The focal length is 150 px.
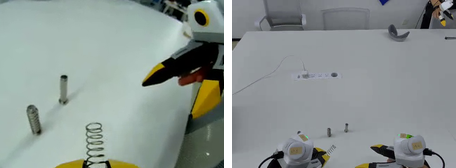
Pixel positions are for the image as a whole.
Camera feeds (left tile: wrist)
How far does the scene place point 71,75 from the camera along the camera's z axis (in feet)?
1.04

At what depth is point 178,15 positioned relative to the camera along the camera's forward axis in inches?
183.12

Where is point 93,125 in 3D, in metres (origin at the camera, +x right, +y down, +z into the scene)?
(-0.030, 0.069, 0.239)

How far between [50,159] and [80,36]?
40.5cm

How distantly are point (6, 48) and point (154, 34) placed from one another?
64.3 centimetres

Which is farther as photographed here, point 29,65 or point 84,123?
point 29,65

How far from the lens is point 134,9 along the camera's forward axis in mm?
1129

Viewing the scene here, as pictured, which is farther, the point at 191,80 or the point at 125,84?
the point at 125,84

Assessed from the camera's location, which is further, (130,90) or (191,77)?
(130,90)

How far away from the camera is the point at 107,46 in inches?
18.16

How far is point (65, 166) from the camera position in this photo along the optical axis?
3.35 inches

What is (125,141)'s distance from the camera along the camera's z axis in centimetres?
23.1

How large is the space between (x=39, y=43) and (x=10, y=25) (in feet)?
0.72

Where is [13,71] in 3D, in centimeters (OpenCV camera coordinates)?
(-21.7, -3.1, 27.9)

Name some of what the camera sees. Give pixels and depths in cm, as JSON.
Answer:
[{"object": "spring", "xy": [93, 143], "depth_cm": 21.1}, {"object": "bare pin", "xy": [64, 89], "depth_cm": 23.2}]

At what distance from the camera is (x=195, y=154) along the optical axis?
9.39 inches

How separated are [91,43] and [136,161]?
0.36 metres

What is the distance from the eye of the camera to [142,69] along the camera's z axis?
41.2 cm
